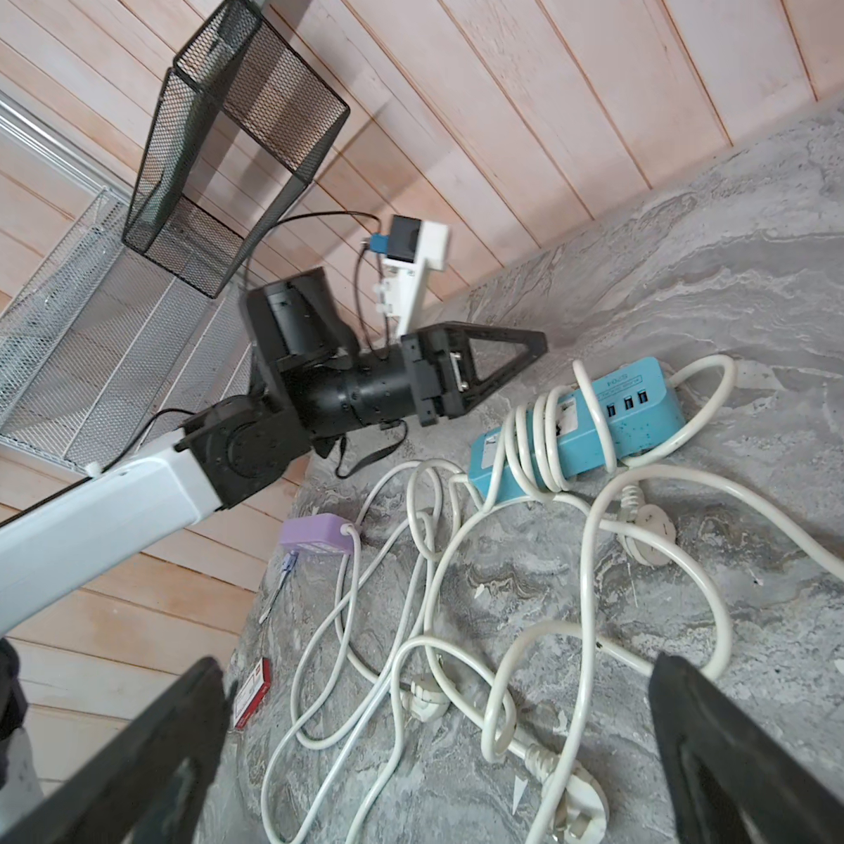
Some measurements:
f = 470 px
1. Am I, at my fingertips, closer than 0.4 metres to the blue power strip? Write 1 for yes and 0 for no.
1
